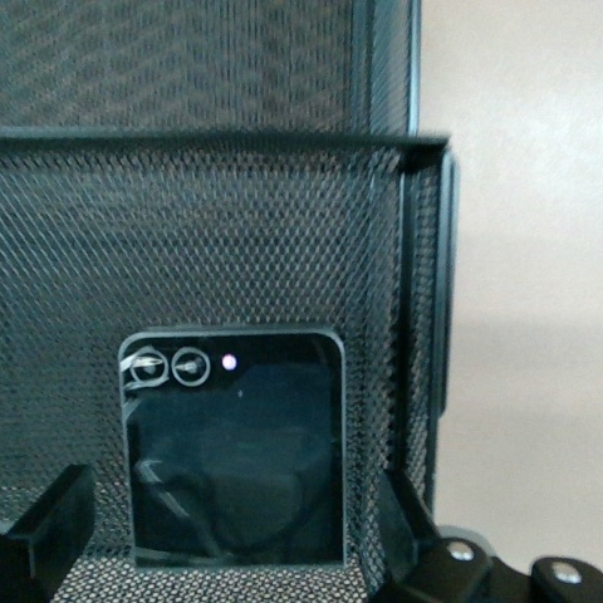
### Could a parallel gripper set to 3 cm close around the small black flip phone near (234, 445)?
no

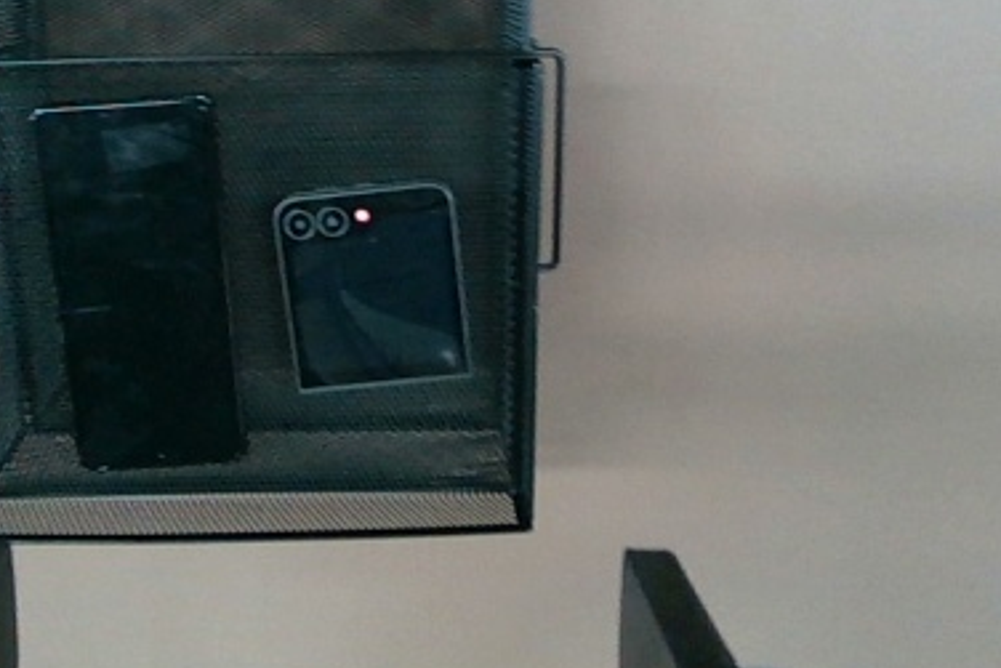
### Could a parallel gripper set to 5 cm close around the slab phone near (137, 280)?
no

